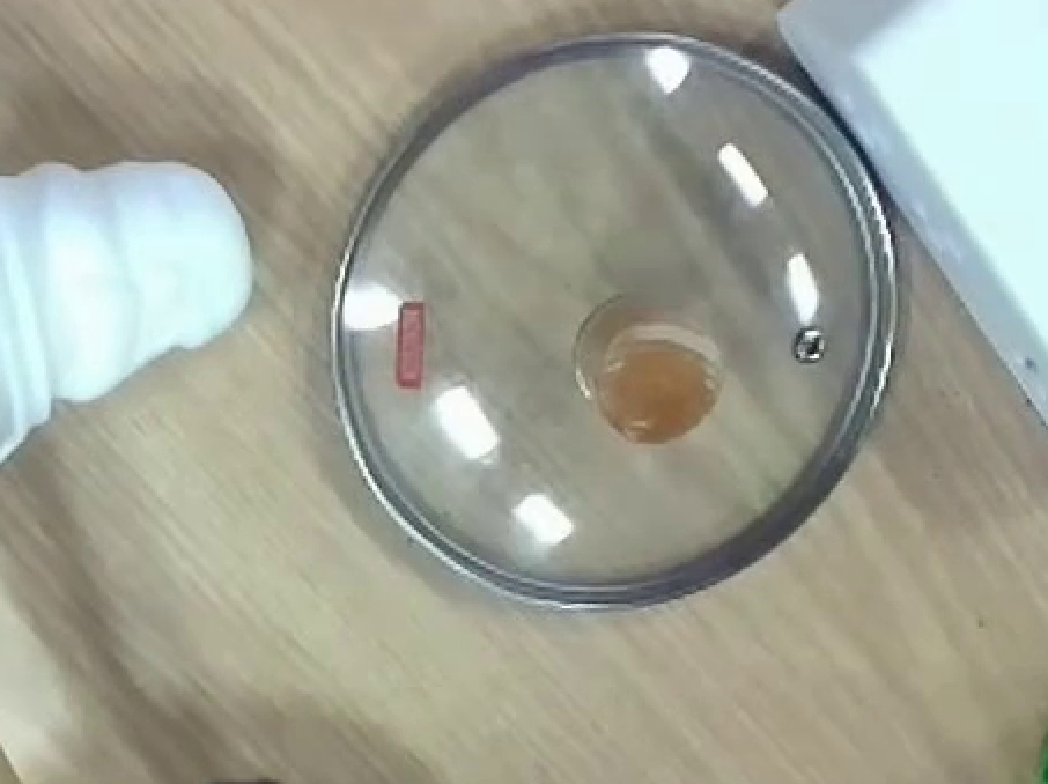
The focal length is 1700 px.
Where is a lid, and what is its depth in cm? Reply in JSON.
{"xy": [611, 329], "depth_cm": 46.5}
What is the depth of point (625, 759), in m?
0.579
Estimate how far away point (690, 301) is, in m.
0.518
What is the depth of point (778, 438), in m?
0.538
